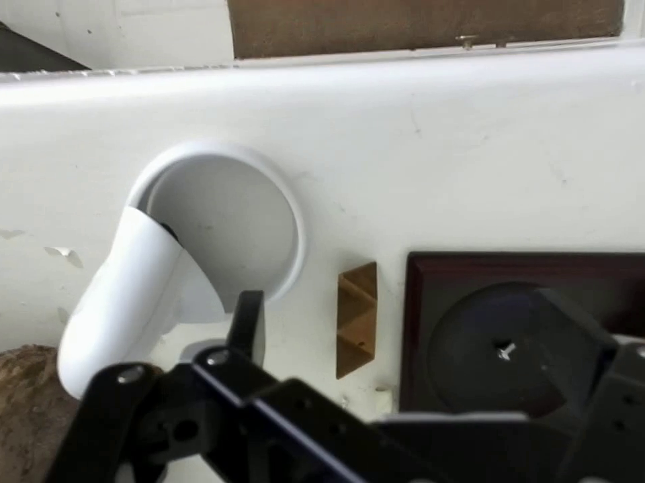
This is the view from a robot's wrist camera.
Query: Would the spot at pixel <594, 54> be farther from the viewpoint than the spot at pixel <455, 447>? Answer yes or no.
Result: Yes.
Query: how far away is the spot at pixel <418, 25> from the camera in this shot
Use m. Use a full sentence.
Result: From where the picture was taken, the spot at pixel <418, 25> is about 1.386 m away.
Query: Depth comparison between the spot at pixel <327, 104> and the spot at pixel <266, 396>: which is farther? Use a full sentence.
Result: Ranking the spot at pixel <327, 104> and the spot at pixel <266, 396> by depth, the farther comes out as the spot at pixel <327, 104>.
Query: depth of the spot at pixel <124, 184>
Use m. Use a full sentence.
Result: The camera is separated from the spot at pixel <124, 184> by 0.260 m.
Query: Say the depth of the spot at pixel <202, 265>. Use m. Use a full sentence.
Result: Along the camera's viewing axis, the spot at pixel <202, 265> is 0.275 m out.
